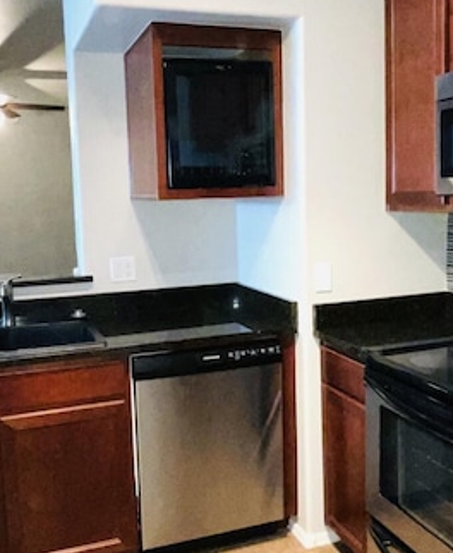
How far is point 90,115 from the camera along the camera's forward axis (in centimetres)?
260

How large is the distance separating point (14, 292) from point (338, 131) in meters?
1.55

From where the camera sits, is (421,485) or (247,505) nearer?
(421,485)

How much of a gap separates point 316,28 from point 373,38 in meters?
0.26

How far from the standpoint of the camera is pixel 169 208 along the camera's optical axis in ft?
9.04

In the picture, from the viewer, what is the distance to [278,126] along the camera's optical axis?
2.31m

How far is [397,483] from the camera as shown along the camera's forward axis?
6.36ft

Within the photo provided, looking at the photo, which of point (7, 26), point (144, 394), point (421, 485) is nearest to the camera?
point (421, 485)

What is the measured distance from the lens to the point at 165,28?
81.8 inches

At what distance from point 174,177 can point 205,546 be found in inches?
59.1

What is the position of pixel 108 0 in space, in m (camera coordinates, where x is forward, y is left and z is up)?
(1.86, 0.39, 0.92)

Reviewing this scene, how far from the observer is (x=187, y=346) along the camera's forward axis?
2258 mm

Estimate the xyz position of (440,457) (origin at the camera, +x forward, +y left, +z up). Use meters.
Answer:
(1.74, -0.61, -0.51)

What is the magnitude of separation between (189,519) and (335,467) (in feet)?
2.01

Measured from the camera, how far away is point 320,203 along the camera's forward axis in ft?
7.58

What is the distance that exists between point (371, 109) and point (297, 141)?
1.11 ft

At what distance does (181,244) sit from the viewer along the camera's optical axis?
2792mm

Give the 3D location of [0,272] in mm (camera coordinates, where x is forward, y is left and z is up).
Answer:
(6758, 2652, 81)

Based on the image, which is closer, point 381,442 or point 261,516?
point 381,442

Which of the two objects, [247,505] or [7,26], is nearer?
[247,505]

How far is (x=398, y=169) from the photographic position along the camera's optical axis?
2288 mm

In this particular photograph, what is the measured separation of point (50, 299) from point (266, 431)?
3.63 ft

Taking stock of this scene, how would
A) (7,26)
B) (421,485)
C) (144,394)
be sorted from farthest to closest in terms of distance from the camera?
(7,26)
(144,394)
(421,485)
